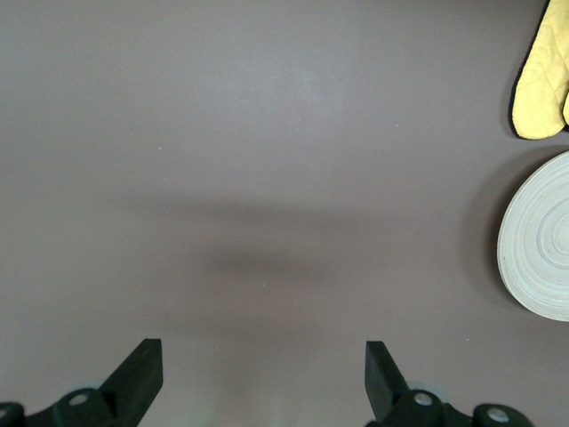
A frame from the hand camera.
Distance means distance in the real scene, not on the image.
How far do you reckon point (85, 58) is from point (437, 107)?
=> 21.1 inches
Do you think point (204, 321) or point (85, 58) is closer to the camera?
=> point (85, 58)
how far away is point (209, 25) from the camera in this shot
=> 19.5 inches
What is the Euclidean distance between point (164, 34) and point (204, 321)?
=> 18.2 inches
